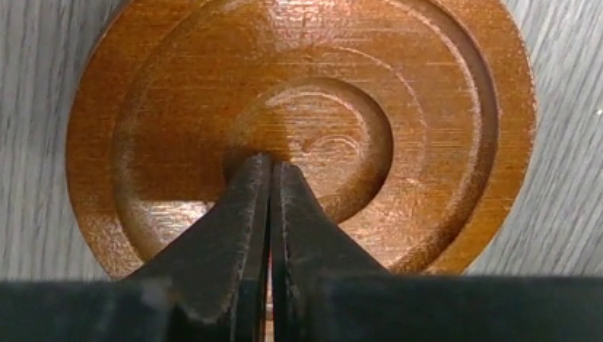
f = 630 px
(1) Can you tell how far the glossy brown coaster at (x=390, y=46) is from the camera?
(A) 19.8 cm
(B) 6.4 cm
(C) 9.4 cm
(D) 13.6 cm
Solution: D
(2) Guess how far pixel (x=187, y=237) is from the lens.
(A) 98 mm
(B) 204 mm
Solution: A
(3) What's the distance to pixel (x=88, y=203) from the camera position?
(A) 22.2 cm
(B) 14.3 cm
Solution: B
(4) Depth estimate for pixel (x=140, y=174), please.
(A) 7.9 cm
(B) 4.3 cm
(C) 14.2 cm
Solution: C
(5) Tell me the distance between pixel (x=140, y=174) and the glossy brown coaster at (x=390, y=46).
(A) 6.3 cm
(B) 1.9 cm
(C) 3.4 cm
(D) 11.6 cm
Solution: A
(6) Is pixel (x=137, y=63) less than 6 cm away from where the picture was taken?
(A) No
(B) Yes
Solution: A
